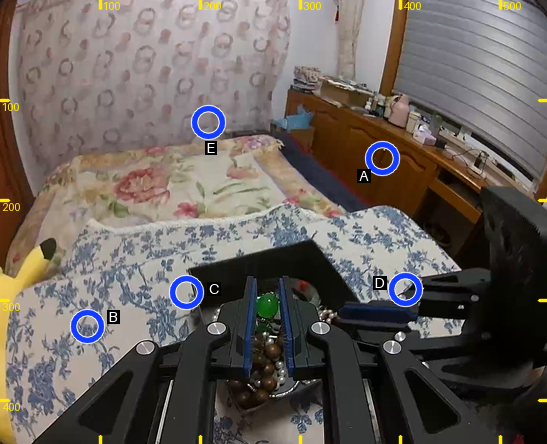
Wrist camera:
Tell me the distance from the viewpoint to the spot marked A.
1336 mm
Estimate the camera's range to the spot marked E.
1823 mm
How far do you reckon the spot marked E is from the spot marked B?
1955 mm
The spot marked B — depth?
167 mm
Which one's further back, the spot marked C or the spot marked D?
The spot marked D
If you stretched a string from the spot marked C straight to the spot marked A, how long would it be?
1445 mm
